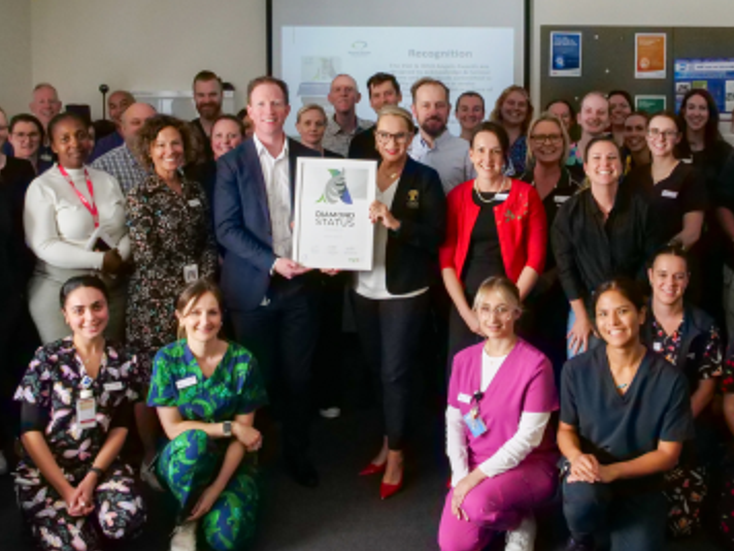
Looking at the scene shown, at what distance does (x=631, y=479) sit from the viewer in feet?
9.29

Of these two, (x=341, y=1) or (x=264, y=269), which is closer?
(x=264, y=269)

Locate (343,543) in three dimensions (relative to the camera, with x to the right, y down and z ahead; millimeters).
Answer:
(-81, 966, 3240)

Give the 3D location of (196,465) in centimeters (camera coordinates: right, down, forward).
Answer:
(-59, 66, 315)

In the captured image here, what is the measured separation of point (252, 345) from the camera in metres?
3.66

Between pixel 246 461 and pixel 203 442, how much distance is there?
10.9 inches

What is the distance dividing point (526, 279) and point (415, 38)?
367 cm

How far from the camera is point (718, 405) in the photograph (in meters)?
3.26

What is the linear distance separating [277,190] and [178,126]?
485 millimetres

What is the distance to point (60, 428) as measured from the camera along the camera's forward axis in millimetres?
3193

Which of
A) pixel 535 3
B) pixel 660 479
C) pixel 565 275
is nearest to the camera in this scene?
pixel 660 479

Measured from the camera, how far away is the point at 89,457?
322cm

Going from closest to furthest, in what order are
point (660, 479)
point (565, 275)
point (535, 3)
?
1. point (660, 479)
2. point (565, 275)
3. point (535, 3)

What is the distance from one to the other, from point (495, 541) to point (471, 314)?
2.82 ft

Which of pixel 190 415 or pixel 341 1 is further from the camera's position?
pixel 341 1

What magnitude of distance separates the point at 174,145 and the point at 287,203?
0.51 meters

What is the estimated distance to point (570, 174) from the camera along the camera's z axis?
156 inches

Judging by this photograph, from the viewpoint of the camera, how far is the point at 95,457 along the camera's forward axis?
323cm

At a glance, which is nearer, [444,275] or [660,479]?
[660,479]

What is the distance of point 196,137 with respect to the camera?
3930mm

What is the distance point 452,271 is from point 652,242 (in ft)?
2.67

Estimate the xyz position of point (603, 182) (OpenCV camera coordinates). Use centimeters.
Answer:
(93, -37, 338)

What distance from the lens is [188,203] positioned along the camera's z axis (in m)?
3.65
